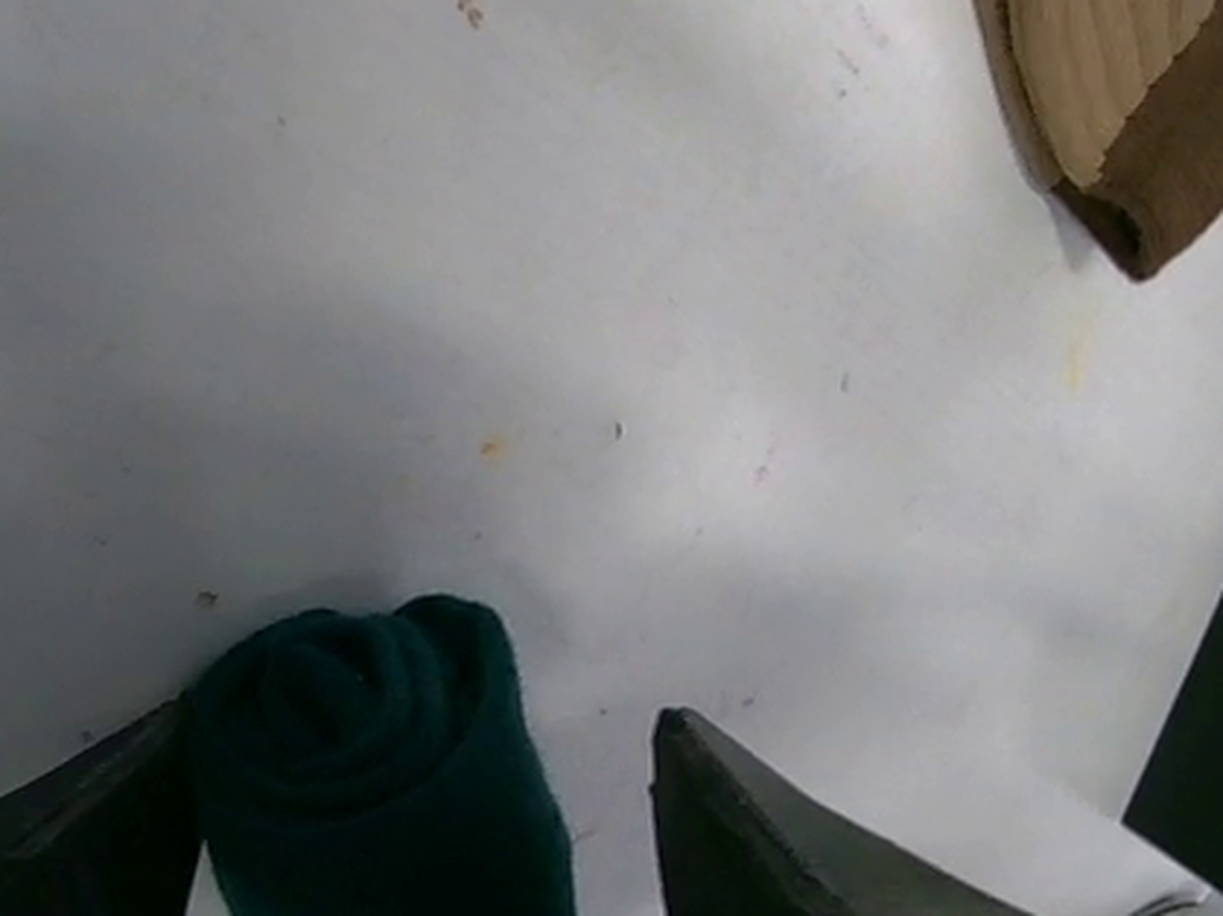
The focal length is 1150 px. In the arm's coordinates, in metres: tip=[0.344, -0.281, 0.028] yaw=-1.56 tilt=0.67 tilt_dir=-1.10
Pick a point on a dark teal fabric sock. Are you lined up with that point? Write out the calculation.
Dark teal fabric sock: at (372, 794)
Going straight down, the gripper lands at: (422, 726)
Offset right in the image ≈ -0.013 m
Offset up in the image ≈ 0.003 m
Image right, in the arm's axes = (cos(yaw), sin(yaw)) = (cos(-1.56), sin(-1.56)) = (0.011, -1.000)
Image up, in the arm's axes = (-sin(yaw), cos(yaw)) = (1.000, 0.011)
Move = offset right × image right + offset up × image up = -0.013 × (0.011, -1.000) + 0.003 × (1.000, 0.011) = (0.003, 0.013) m
Goal = tip + move = (0.344, -0.281) + (0.003, 0.013) = (0.347, -0.268) m
Distance to move = √(0.003² + 0.013²) = 0.013 m
Lined up (within 0.02 m)? 0.013 < 0.02, so yes
